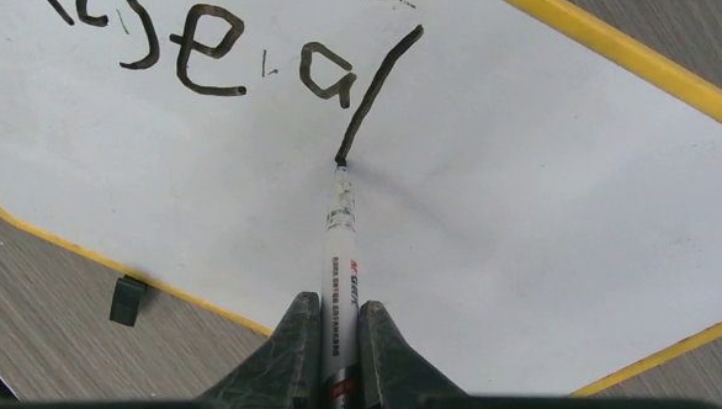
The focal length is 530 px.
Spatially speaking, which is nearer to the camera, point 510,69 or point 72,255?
point 510,69

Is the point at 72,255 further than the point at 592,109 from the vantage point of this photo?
Yes

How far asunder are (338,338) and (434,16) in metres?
0.084

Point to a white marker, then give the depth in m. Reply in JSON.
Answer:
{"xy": [341, 264], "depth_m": 0.144}

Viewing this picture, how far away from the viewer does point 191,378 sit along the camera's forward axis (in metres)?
0.295

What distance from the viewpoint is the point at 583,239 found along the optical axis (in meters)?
0.179

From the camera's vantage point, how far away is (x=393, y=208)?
191mm

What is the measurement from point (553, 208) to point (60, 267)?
0.833 feet

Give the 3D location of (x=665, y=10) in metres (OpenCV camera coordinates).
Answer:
(0.188, -0.119, 0.339)

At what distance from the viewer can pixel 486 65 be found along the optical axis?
0.476 feet

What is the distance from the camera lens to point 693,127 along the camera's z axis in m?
0.143

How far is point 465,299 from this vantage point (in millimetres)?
217

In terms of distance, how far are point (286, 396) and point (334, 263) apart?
6.6cm

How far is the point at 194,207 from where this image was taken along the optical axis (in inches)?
8.57

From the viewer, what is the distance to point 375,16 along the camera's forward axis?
0.143 metres

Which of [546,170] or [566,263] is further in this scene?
[566,263]

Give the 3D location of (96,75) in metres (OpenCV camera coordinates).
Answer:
(-0.088, -0.043, 0.179)

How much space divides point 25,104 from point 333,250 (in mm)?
136
